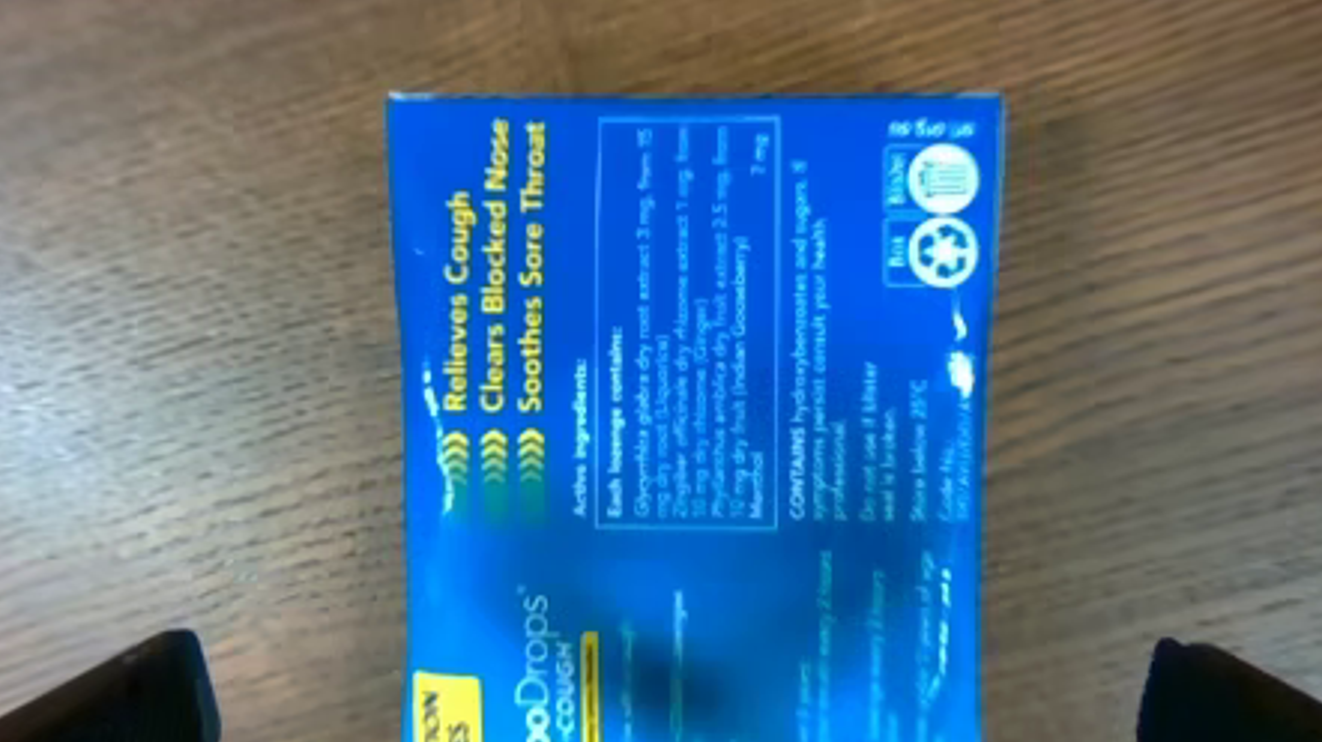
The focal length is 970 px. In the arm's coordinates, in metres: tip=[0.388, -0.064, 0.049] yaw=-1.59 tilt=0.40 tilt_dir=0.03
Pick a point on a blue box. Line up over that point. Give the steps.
Blue box: pixel (695, 270)
Going straight down, the gripper lands at: (707, 597)
Gap right in the image ~ -0.002 m
Gap up in the image ~ 0.041 m
Image right, in the arm's axes = (cos(yaw), sin(yaw)) = (cos(-1.59), sin(-1.59)) = (-0.019, -1.000)
Image up, in the arm's axes = (-sin(yaw), cos(yaw)) = (1.000, -0.019)
Move = gap right * image right + gap up * image up = -0.002 * (-0.019, -1.000) + 0.041 * (1.000, -0.019) = (0.041, 0.001) m
Target = tip + move = (0.388, -0.064) + (0.041, 0.001) = (0.429, -0.063) m
Distance to move = sqrt(0.041**2 + 0.001**2) = 0.041 m
Lined up already (within 0.02 m)? 0.041 >= 0.02, so no
